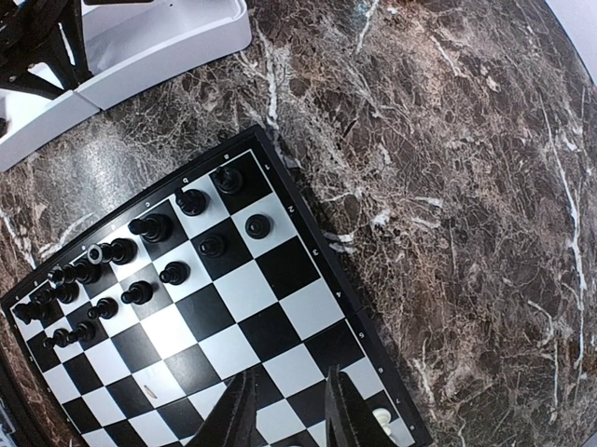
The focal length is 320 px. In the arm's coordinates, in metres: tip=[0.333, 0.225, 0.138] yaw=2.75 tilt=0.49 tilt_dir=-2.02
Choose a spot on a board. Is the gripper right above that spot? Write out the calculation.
Board: pixel (272, 307)
Going straight down, the gripper lands at: (287, 311)
Offset right in the picture ≈ -0.009 m
Offset up in the picture ≈ 0.003 m
Picture right, in the arm's axes = (cos(yaw), sin(yaw)) = (cos(2.75), sin(2.75)) = (-0.924, 0.382)
Picture up, in the arm's axes = (-sin(yaw), cos(yaw)) = (-0.382, -0.924)
Move = offset right × picture right + offset up × picture up = -0.009 × (-0.924, 0.382) + 0.003 × (-0.382, -0.924) = (0.007, -0.006) m
Target = tip + move = (0.333, 0.225) + (0.007, -0.006) = (0.340, 0.219) m
Length of the move = √(0.007² + (-0.006)²) = 0.009 m
Lined up (within 0.02 m)? 0.009 < 0.02, so yes
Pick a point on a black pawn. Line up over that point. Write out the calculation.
Black pawn: pixel (174, 274)
Going straight down, the gripper lands at: (287, 311)
Offset right in the picture ≈ -0.071 m
Offset up in the picture ≈ 0.025 m
Picture right, in the arm's axes = (cos(yaw), sin(yaw)) = (cos(2.75), sin(2.75)) = (-0.924, 0.382)
Picture up, in the arm's axes = (-sin(yaw), cos(yaw)) = (-0.382, -0.924)
Move = offset right × picture right + offset up × picture up = -0.071 × (-0.924, 0.382) + 0.025 × (-0.382, -0.924) = (0.056, -0.050) m
Target = tip + move = (0.333, 0.225) + (0.056, -0.050) = (0.389, 0.175) m
Length of the move = √(0.056² + (-0.050)²) = 0.075 m
Lined up before moving (within 0.02 m)? 0.075 ≥ 0.02, so no
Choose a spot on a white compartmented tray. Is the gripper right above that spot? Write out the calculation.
White compartmented tray: pixel (140, 44)
Going straight down, the gripper lands at: (287, 311)
Offset right in the picture ≈ -0.122 m
Offset up in the picture ≈ 0.210 m
Picture right, in the arm's axes = (cos(yaw), sin(yaw)) = (cos(2.75), sin(2.75)) = (-0.924, 0.382)
Picture up, in the arm's axes = (-sin(yaw), cos(yaw)) = (-0.382, -0.924)
Move = offset right × picture right + offset up × picture up = -0.122 × (-0.924, 0.382) + 0.210 × (-0.382, -0.924) = (0.033, -0.241) m
Target = tip + move = (0.333, 0.225) + (0.033, -0.241) = (0.366, -0.016) m
Length of the move = √(0.033² + (-0.241)²) = 0.243 m
Lined up (within 0.02 m)? 0.243 ≥ 0.02, so no
